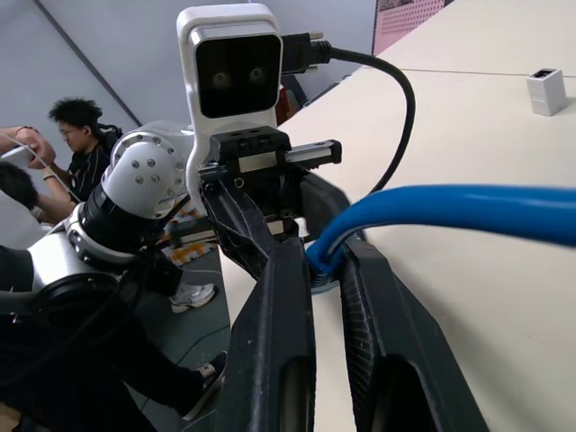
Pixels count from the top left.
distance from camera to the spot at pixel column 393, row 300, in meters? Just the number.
0.068
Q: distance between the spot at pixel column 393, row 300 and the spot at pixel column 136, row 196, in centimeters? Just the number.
21.9
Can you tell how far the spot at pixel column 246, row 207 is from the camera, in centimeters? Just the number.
13.9
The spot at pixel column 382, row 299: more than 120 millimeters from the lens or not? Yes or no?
No.
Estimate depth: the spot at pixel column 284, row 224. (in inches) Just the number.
7.2
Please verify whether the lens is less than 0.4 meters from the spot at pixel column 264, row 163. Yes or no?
Yes.
